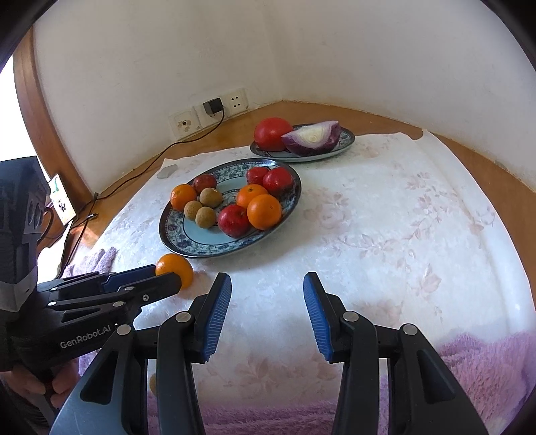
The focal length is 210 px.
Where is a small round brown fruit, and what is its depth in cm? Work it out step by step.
Location: (205, 218)
Edge pixels: (202, 228), (209, 207)
Size in the image = sqrt((209 - 202)^2 + (228 - 207)^2) = 22 px
Real size ≈ 2.3 cm
Distance from the camera = focal length * real size / size in the image = 210 * 2.3 / 22 = 22.0 cm
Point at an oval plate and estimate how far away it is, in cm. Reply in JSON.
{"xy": [181, 236], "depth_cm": 22.0}
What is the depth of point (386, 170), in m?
0.235
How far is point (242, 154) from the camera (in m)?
0.365
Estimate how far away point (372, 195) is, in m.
0.209
